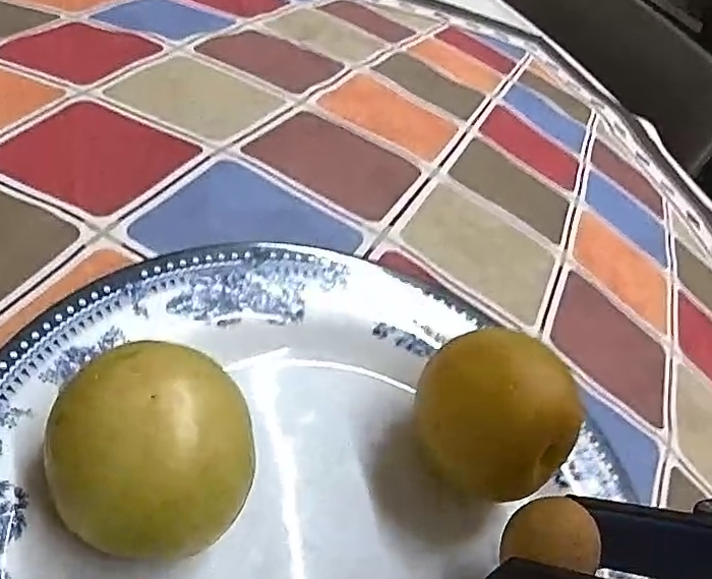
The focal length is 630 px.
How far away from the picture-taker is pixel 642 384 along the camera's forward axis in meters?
0.27

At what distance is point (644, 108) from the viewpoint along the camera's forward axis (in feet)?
2.10

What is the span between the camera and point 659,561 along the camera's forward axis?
141 mm

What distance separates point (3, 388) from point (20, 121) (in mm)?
153

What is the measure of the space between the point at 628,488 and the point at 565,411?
2.29 inches

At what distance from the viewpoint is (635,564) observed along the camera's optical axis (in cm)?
14.5

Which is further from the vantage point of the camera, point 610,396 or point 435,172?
point 435,172

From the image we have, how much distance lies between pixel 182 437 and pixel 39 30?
29.8 centimetres

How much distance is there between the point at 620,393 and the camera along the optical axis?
25.5cm

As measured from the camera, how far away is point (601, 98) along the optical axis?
58.9 cm

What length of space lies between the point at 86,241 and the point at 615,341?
23.2 cm

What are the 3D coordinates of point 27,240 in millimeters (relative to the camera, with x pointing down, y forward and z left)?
(-21, 191, 108)

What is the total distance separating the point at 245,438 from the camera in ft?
0.43

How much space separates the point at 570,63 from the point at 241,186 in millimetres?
538

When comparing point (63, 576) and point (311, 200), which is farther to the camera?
point (311, 200)

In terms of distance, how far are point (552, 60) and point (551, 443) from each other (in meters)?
0.56

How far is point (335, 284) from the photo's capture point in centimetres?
20.8

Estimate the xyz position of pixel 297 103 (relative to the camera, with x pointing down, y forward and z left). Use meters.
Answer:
(-0.098, 0.318, 0.025)

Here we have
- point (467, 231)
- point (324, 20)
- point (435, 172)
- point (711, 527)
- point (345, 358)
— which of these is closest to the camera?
point (711, 527)

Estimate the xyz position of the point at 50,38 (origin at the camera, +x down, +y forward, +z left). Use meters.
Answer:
(-0.151, 0.302, 0.154)

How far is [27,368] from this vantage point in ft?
0.47

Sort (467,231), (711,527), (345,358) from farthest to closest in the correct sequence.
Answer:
(467,231) → (345,358) → (711,527)

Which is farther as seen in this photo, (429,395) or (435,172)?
(435,172)
